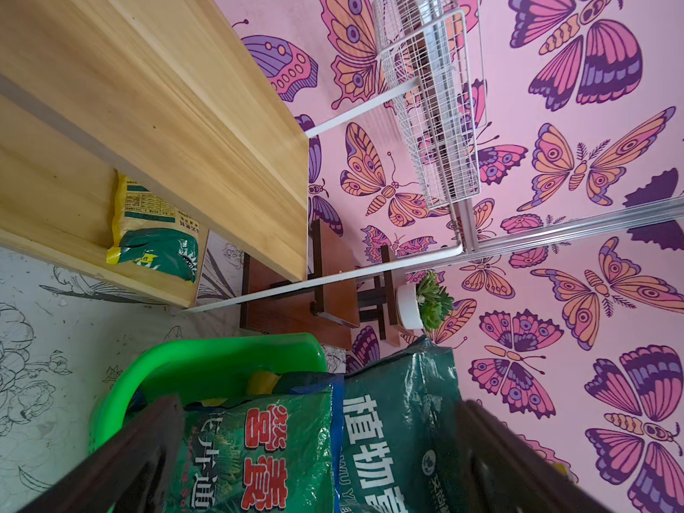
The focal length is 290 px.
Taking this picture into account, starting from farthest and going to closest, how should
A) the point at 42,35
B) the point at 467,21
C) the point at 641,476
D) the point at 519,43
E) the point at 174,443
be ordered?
the point at 641,476
the point at 519,43
the point at 467,21
the point at 42,35
the point at 174,443

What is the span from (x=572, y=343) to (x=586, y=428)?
0.161 meters

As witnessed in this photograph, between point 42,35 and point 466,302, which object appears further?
point 466,302

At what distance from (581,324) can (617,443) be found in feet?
0.720

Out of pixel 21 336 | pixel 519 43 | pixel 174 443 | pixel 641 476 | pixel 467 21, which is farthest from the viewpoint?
pixel 641 476

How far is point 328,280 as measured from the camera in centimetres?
28.2

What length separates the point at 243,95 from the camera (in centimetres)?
25.9

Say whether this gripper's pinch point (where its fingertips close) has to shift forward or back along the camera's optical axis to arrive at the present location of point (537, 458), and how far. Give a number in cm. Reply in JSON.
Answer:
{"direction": "back", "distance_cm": 2.1}

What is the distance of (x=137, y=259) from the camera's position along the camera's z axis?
11.16 inches

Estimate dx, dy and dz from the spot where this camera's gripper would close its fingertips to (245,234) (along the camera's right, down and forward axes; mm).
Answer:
(-69, -65, 126)

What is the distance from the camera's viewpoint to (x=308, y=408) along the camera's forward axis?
221 millimetres

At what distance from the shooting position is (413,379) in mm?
256

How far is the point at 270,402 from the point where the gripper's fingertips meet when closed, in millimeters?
154

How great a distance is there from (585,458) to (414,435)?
0.588 meters

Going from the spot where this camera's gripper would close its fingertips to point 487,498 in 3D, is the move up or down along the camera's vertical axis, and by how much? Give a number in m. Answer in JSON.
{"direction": "down", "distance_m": 0.018}

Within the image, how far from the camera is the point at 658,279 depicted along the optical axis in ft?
2.272

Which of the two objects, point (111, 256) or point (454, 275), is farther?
point (454, 275)

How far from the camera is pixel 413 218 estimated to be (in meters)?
0.796

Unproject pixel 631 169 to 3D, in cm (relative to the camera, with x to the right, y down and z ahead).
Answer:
(61.1, -17.4, 66.4)

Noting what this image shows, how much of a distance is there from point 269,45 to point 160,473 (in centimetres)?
53.0

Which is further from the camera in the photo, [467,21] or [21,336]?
[467,21]

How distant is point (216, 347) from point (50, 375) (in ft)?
0.476

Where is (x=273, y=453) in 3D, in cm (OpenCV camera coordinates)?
(-5.1, 13.6, 21.0)

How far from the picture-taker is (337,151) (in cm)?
61.6

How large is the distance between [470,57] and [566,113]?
0.233m

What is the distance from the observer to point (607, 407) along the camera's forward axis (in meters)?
0.630

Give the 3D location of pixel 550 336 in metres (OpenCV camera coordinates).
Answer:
(0.488, 0.175, 0.727)
